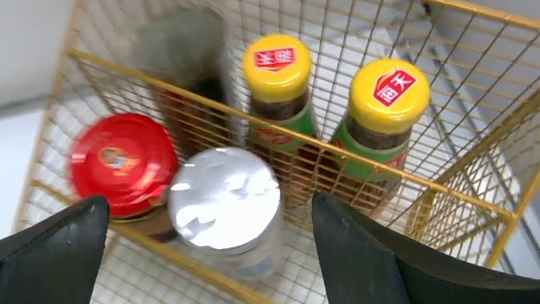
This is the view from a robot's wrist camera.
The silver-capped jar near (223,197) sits 200 mm from the camera.
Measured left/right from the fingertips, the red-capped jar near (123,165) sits 53 mm to the left.
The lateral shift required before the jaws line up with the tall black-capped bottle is 14 mm to the left.
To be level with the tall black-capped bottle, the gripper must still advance 98 mm.
